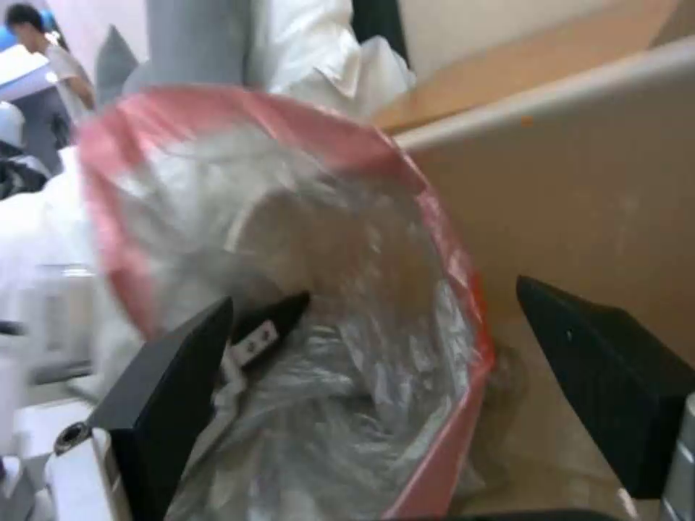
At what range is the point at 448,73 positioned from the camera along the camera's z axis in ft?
2.119

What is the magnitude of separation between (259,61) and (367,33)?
244mm

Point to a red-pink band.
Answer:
[289, 122]

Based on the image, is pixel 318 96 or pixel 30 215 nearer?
pixel 30 215

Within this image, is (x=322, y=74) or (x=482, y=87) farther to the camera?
(x=322, y=74)

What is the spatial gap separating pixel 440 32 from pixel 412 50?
79 mm

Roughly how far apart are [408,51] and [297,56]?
28.2cm

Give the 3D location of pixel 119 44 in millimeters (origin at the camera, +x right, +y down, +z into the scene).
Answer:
(-741, -538, 1129)

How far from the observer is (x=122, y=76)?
1109 mm

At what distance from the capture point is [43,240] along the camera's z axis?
38.6 centimetres

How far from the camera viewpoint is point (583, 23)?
0.487 meters

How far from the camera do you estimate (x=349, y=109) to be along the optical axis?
2.227 ft

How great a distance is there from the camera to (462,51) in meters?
0.726

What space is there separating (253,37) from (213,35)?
4.35 inches

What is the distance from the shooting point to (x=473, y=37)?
2.305ft

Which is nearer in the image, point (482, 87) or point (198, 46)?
point (482, 87)

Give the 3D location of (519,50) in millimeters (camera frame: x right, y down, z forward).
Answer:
(261, -244, 526)

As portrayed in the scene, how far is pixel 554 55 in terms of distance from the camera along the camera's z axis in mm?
409
